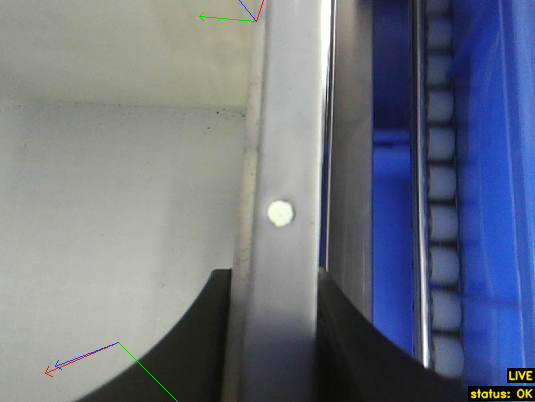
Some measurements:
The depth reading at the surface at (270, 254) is 10.0 cm.
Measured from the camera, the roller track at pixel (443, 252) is 36.6 cm away.
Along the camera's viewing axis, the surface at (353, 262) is 29.7 cm out.
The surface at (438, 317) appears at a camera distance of 34.9 cm.
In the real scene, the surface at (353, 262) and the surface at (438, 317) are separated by 11.2 cm, point to point.
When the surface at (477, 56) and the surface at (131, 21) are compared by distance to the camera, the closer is the surface at (131, 21).
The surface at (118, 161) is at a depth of 33.5 cm.
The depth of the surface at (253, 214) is 10.2 cm.
